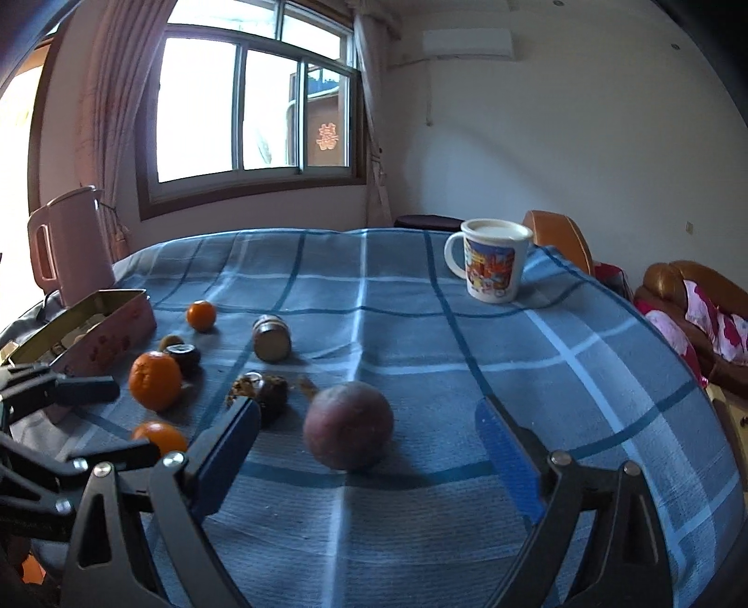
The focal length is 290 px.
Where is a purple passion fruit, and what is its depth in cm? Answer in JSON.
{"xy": [348, 424], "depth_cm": 13.1}
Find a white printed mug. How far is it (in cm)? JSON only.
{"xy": [491, 260], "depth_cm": 32.2}
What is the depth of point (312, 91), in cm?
160.8
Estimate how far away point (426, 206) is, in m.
2.442
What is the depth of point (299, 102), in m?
1.504
